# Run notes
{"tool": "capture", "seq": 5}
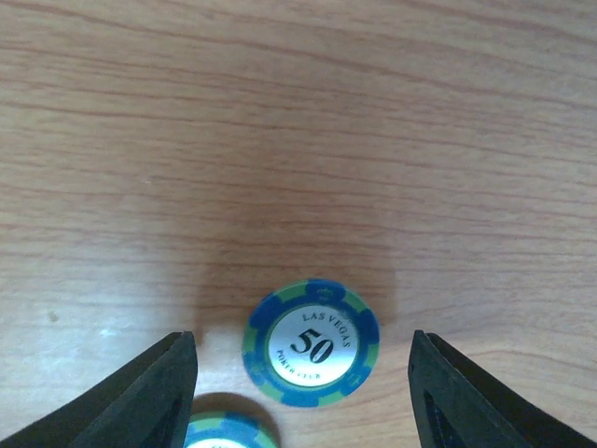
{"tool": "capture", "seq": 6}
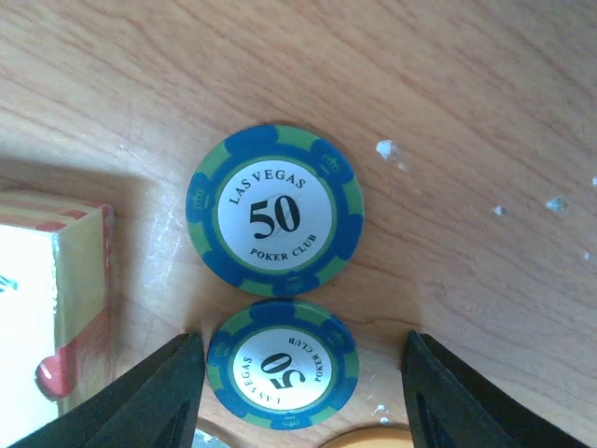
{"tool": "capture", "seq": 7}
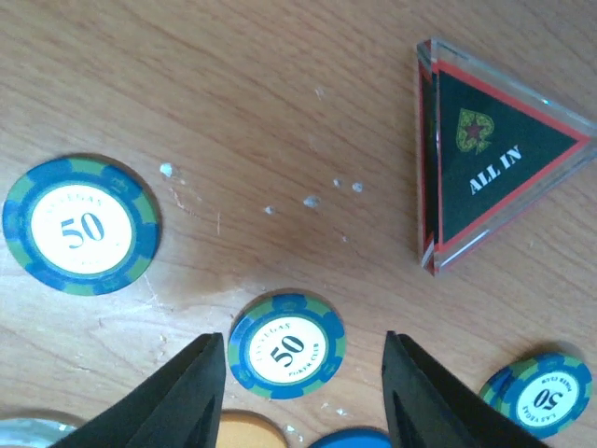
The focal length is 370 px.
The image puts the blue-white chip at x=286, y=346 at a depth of 12.2 centimetres.
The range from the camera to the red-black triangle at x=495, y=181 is 11.3 centimetres.
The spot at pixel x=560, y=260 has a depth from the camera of 13.2 centimetres.
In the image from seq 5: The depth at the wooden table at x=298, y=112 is 9.4 centimetres.
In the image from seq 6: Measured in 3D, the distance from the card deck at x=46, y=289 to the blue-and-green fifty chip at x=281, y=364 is 5.6 centimetres.
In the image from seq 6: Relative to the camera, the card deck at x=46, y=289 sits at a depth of 6.8 centimetres.
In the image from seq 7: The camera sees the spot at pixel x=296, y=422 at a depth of 13.5 centimetres.
